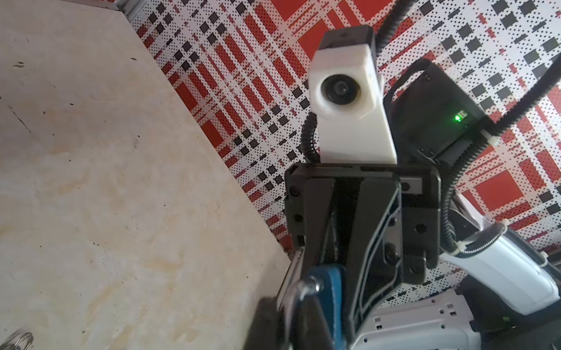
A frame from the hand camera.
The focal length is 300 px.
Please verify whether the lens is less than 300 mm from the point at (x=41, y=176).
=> No
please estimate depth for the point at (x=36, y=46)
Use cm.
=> 47.3 cm
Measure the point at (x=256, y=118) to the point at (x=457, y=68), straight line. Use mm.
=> 458 mm
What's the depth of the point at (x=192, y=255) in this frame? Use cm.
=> 53.3 cm
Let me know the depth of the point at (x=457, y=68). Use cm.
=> 58.6 cm
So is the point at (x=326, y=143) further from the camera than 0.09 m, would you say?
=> Yes
